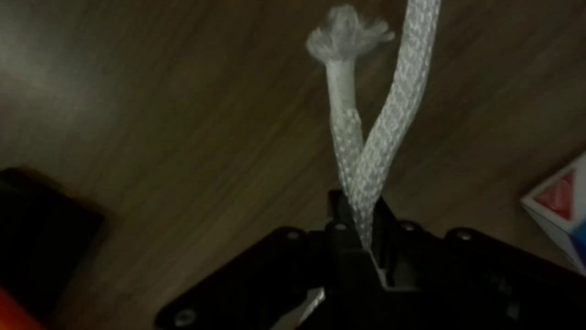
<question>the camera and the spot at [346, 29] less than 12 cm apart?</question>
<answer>no</answer>
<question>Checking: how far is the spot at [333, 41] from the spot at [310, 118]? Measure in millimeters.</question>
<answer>46</answer>
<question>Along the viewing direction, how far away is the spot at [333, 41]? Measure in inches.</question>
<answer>7.0</answer>
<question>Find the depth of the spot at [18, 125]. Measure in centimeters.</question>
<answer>20.8</answer>
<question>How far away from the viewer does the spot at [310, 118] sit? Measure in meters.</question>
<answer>0.203</answer>
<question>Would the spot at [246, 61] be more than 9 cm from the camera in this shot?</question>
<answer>yes</answer>
